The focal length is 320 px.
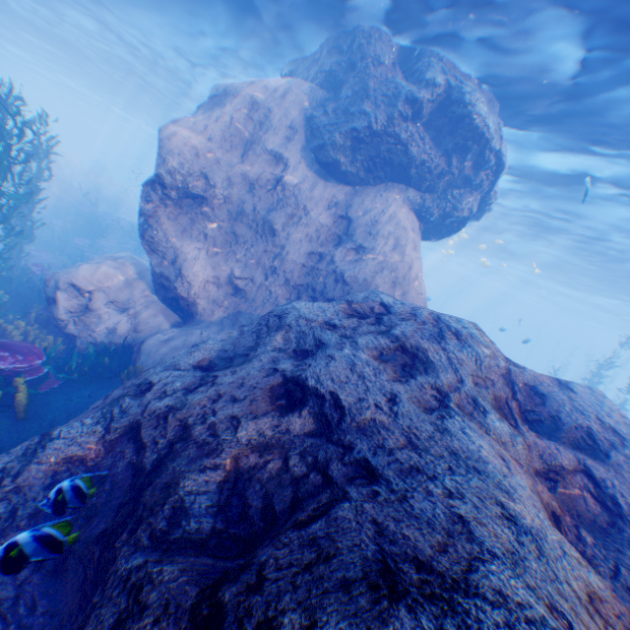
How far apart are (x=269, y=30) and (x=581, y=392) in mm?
15398

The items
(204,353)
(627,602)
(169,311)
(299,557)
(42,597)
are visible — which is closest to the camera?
(299,557)

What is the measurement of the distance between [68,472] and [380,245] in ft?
28.4

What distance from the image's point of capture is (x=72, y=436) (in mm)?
4547

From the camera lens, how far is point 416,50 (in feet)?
32.7

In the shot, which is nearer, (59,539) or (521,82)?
(59,539)

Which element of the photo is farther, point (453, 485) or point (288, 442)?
point (288, 442)

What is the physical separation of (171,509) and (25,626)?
6.78ft

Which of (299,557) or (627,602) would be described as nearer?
(299,557)

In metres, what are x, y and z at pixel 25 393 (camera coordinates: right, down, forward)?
(-5.25, 1.42, 5.70)

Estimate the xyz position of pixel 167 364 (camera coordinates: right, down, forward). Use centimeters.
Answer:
(-276, 93, 592)

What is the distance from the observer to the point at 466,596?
6.28 feet

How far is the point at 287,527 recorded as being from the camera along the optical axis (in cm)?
294

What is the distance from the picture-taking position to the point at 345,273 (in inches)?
368

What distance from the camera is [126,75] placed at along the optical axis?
1005 inches

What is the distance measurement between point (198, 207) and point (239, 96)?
3.88m

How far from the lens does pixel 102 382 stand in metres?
7.29

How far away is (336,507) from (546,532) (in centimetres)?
185

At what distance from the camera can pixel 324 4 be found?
31.9 ft

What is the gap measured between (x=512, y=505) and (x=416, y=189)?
987cm

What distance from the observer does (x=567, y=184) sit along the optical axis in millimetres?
14203

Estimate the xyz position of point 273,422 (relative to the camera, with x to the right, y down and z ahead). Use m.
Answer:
(-0.56, 1.44, 4.21)

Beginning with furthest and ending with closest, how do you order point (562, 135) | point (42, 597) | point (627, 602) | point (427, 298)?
point (427, 298)
point (562, 135)
point (42, 597)
point (627, 602)
